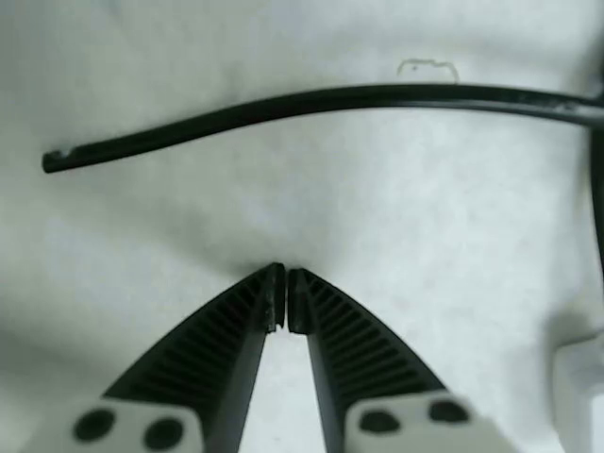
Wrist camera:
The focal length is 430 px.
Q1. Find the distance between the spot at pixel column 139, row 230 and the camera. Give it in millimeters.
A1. Around 117 mm

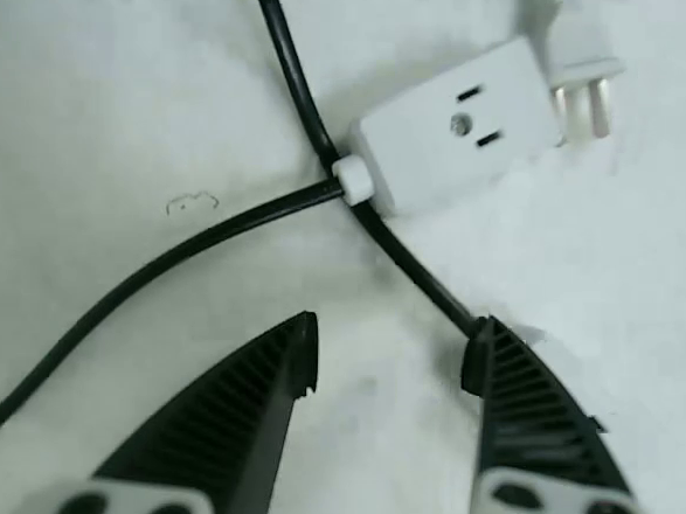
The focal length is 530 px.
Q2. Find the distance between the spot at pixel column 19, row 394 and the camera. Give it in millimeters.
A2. Around 140 mm

